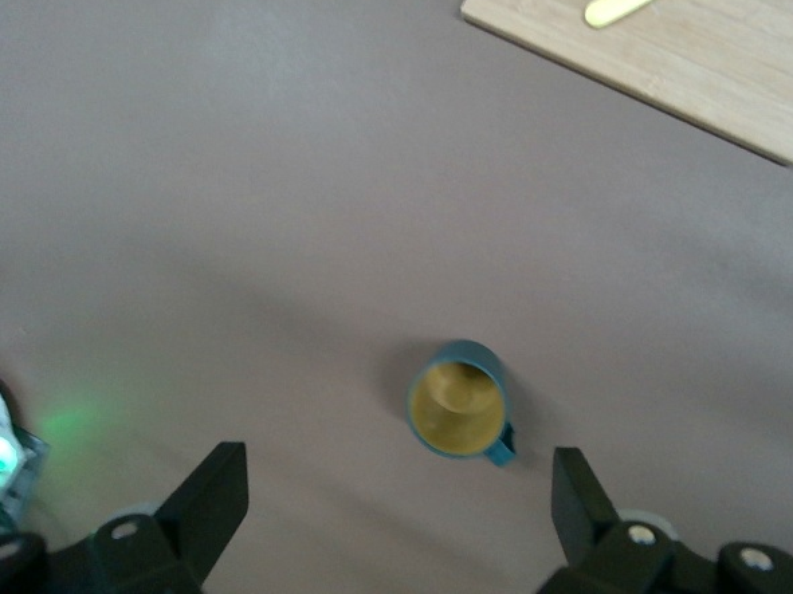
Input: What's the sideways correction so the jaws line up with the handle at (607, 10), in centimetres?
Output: I'd say 16.2 centimetres to the right.
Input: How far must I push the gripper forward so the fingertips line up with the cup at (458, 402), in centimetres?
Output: Around 29.5 centimetres to go.
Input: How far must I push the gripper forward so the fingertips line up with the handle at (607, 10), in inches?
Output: Estimated 12.3 inches.
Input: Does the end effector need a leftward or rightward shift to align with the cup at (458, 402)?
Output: Right, as far as I can tell.
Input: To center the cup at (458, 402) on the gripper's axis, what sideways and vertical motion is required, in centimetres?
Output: It's 3.2 centimetres to the right and 7.5 centimetres down in the gripper's frame.
